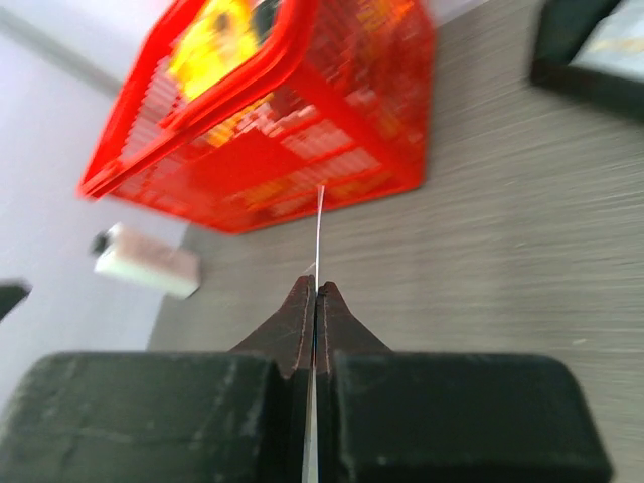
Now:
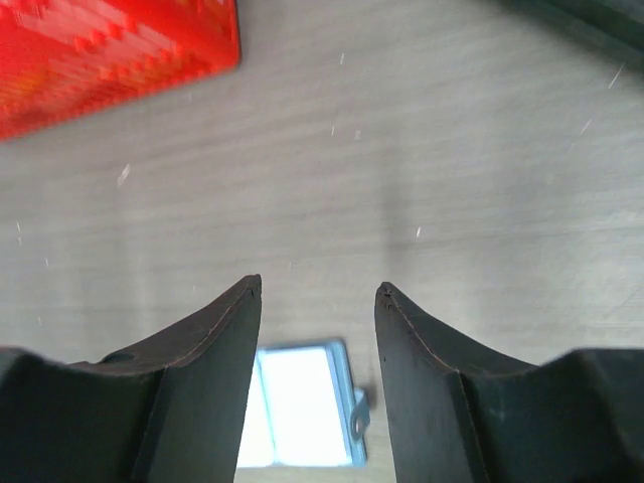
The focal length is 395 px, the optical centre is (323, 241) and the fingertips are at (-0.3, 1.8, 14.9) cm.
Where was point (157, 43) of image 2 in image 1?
[365, 164]
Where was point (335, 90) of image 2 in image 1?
[501, 207]
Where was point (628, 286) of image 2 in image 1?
out of view
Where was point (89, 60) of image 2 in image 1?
[316, 174]
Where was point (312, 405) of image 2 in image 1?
out of view
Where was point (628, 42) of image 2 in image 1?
out of view
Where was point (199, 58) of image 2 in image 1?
[392, 178]
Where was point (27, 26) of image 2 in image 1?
[288, 147]
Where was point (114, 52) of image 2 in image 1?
[334, 169]
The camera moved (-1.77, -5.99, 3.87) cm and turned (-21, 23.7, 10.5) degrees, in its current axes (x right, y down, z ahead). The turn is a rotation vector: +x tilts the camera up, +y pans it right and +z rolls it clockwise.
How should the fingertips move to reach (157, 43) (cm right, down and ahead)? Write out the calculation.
In image 1: (365, 164)
Lens distortion: small
With the camera's turn undone = (365, 164) rotated by (21, -23.7, -10.5) degrees = (155, -8)
Shift in y = -8 - 43 = -51 px
Pixels from centre = -8 - 241 = -249 px
Depth = (focal length * move down - pixels from centre * move ahead) / shift = (395 * (-5.99) - (-249) * 3.87) / (-51) = (-2366.05 - (-963.63)) / (-51) = -1402.42 / (-51) = 27.5 cm
Right of the camera: about -11.7 cm
Down from the camera: about -13.9 cm
From the fingertips = (right, down, depth) - fingertips = (-11.7, -13.9, 27.5) - (-0.3, 1.8, 14.9) = (-11.4, -15.7, 12.6) cm
Between the fingers? no
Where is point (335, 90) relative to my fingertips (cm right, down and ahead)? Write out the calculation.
In image 1: (501, 207)
Lens distortion: small
With the camera's turn undone = (501, 207) rotated by (21, -23.7, -10.5) degrees = (312, 40)
Shift in y = 40 - 90 = -50 px
Pixels from centre = 40 - 241 = -201 px
Depth = (focal length * move down - pixels from centre * move ahead) / shift = (395 * (-5.99) - (-201) * 3.87) / (-50) = (-2366.05 - (-777.87)) / (-50) = -1588.18 / (-50) = 31.8 cm
Right of the camera = (x - centre x) * depth / focal length = (335 - 323) * 31.8 / 395 = 1.0 cm
Down from the camera = (y - centre y) * depth / focal length = (90 - 241) * 31.8 / 395 = -12.2 cm
From the fingertips = (right, down, depth) - fingertips = (1.0, -12.2, 31.8) - (-0.3, 1.8, 14.9) = (1.3, -14.0, 16.9) cm
Between the fingers? no
